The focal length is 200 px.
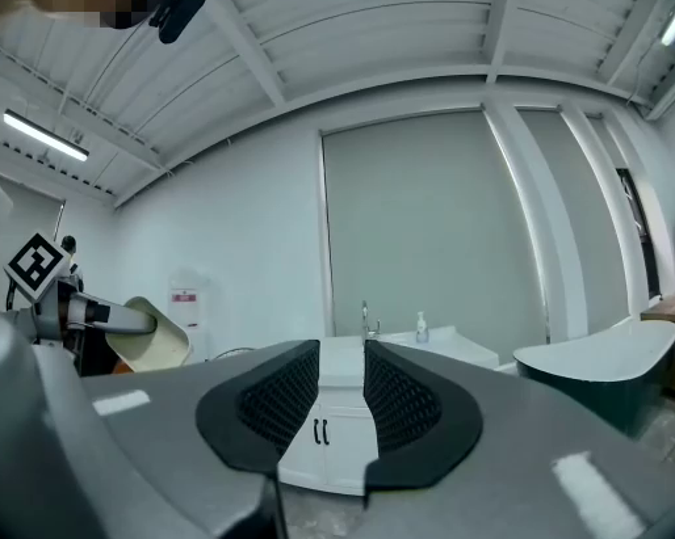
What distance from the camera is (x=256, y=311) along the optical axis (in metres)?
1.365

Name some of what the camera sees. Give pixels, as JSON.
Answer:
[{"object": "soap dish", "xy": [162, 329]}]

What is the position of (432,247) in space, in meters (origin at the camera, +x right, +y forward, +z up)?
(0.639, 1.245, 0.141)

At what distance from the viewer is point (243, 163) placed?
5.317 feet

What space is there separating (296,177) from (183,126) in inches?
63.30

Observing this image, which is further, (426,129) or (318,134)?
(318,134)

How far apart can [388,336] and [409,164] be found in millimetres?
1249

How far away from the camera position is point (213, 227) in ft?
5.293

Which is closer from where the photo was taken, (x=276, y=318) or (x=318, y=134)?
(x=276, y=318)

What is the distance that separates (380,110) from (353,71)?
413 mm

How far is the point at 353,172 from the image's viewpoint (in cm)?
147.2

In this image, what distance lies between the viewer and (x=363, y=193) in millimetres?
1427

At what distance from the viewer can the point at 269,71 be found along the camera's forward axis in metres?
1.063

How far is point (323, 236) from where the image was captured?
139.0cm

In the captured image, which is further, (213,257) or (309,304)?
(213,257)

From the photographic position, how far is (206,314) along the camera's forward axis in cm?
150.2

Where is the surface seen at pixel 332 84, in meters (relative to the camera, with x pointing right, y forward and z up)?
(-0.042, 1.220, 1.506)

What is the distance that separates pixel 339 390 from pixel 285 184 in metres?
1.404
